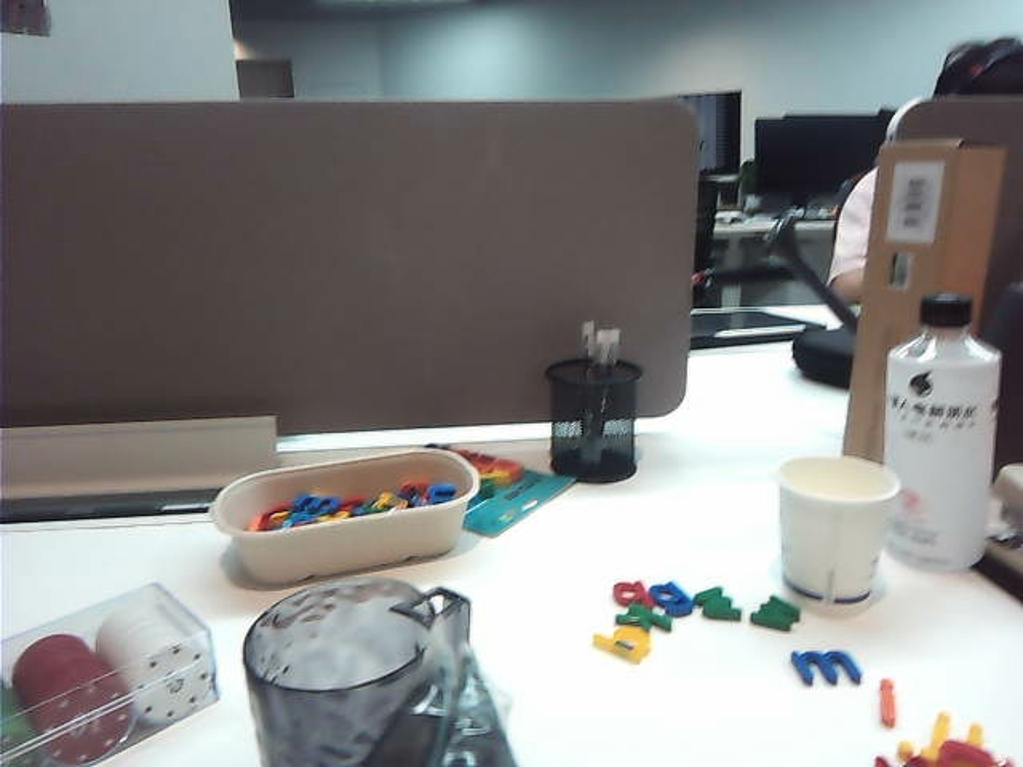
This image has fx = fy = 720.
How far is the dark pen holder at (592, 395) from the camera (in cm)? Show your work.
True span ≈ 11.5 cm
Edge pixels: (588, 481), (594, 363)
Span in the image = √((594 − 588)² + (481 − 363)²) = 118 px
Depth = focal length × true span / span in the image = 720 × 11.5 / 118 = 70.2 cm
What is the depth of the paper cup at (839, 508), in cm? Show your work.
True span ≈ 9.5 cm
Edge pixels: (839, 457), (839, 604)
Span in the image = 604 − 457 = 147 px
Depth = focal length × true span / span in the image = 720 × 9.5 / 147 = 46.5 cm
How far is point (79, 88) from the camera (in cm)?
191.3
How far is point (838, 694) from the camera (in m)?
0.389
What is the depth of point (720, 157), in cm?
400.5
